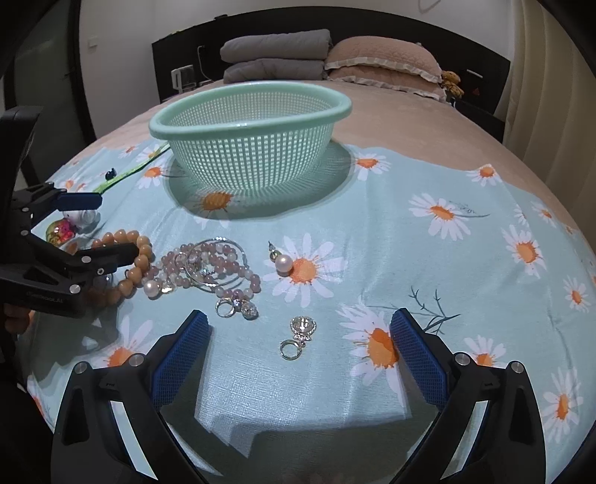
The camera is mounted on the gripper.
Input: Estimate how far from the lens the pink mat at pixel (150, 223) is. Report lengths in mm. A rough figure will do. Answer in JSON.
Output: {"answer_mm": null}
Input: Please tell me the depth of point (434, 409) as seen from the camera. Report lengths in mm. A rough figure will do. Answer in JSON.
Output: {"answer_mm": 80}
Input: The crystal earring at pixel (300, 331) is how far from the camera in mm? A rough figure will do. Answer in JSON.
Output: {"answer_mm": 120}
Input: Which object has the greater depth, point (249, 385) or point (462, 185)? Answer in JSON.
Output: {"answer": "point (462, 185)"}
